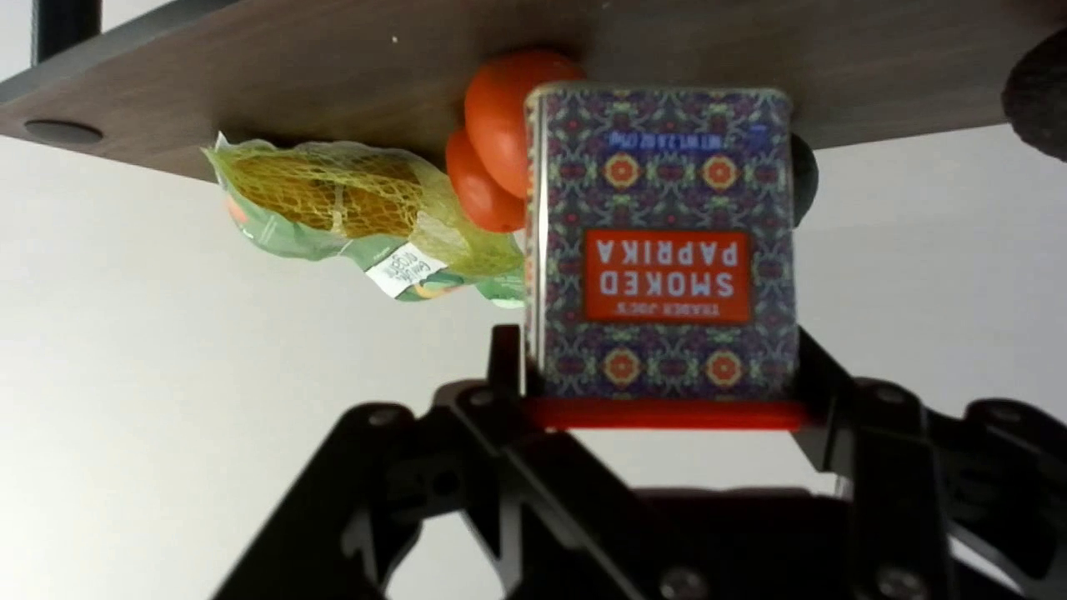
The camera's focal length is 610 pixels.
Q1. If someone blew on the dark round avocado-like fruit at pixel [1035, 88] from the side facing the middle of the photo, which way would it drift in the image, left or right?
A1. right

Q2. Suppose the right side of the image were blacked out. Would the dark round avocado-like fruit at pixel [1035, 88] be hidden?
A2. yes

